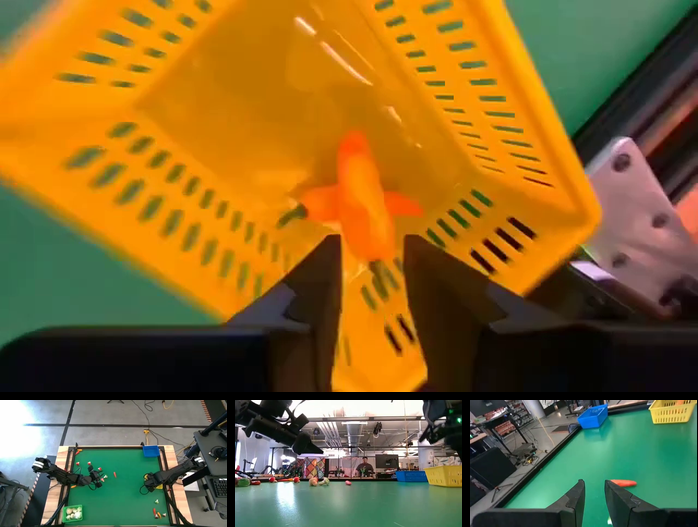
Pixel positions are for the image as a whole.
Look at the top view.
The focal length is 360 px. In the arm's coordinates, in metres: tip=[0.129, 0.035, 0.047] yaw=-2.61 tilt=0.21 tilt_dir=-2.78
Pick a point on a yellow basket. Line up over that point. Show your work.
Yellow basket: at (273, 120)
Going straight down, the gripper lands at: (363, 222)
Error right in the picture ≈ -0.029 m
Error up in the picture ≈ 0.033 m
Picture right, in the arm's axes = (cos(yaw), sin(yaw)) = (cos(-2.61), sin(-2.61)) = (-0.862, -0.507)
Picture up, in the arm's axes = (-sin(yaw), cos(yaw)) = (0.507, -0.862)
Move = error right × picture right + error up × picture up = -0.029 × (-0.862, -0.507) + 0.033 × (0.507, -0.862) = (0.042, -0.014) m
Goal = tip + move = (0.129, 0.035) + (0.042, -0.014) = (0.171, 0.021) m
Length of the move = √(0.042² + (-0.014)²) = 0.044 m
Lined up before moving (within 0.02 m)? 0.044 ≥ 0.02, so no
